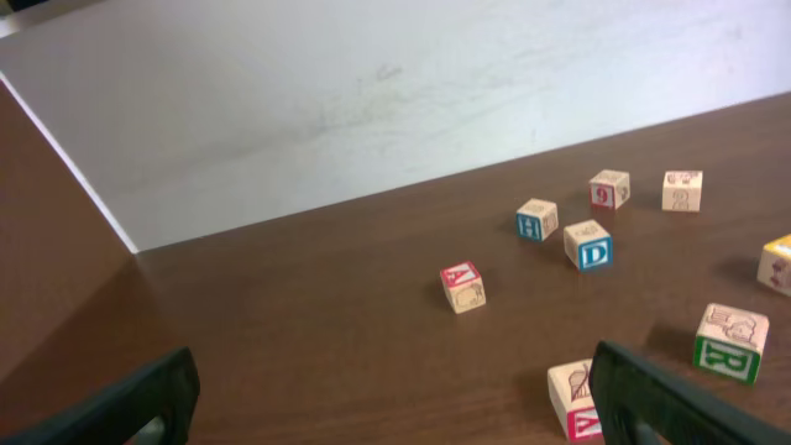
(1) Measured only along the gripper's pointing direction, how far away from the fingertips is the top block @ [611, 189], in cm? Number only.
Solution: 32.3
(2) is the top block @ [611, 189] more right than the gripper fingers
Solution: Yes.
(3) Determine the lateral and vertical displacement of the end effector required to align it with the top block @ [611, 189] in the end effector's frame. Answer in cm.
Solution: right 22.6, down 8.1
